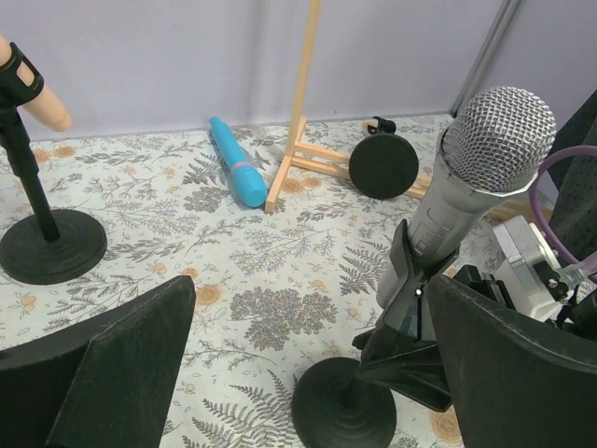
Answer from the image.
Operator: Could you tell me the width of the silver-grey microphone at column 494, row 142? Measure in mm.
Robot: approximately 41 millimetres
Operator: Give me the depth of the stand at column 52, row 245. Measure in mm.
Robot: approximately 466 millimetres
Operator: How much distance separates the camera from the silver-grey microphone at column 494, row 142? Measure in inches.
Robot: approximately 6.9 inches
